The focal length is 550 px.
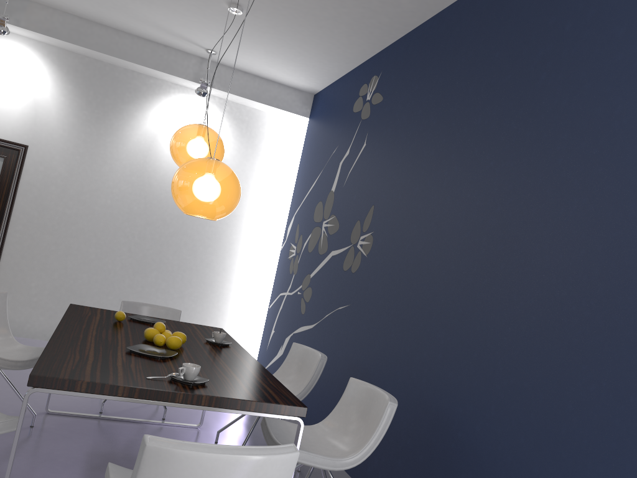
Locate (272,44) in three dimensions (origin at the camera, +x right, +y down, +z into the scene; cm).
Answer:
(-46, -195, 552)

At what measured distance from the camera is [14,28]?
5.79m

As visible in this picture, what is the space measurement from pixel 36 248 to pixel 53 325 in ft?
2.89

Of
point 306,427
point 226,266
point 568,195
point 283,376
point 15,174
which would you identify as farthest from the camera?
point 226,266

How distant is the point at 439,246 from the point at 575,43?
137 cm

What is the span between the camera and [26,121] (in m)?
6.01

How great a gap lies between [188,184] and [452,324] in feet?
5.52

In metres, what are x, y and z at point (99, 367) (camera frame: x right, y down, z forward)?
(-0.94, 0.55, 2.36)

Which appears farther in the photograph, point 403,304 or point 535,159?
point 403,304

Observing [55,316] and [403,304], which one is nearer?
[403,304]

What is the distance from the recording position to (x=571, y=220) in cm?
253

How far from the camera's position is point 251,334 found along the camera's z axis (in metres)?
6.93

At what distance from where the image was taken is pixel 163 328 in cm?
321

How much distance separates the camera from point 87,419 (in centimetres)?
395

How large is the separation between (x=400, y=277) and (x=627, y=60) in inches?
77.2

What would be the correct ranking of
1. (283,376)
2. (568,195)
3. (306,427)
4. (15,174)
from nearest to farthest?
(568,195) < (306,427) < (283,376) < (15,174)

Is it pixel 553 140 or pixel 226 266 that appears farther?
pixel 226 266

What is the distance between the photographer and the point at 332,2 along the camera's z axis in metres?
4.40

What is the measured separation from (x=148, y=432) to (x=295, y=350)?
1197mm

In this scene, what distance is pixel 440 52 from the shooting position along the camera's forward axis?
4045 millimetres

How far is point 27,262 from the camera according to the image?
603 cm

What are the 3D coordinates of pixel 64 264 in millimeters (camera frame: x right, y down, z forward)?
(-2840, 282, 6165)

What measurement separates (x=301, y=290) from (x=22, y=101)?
12.0ft
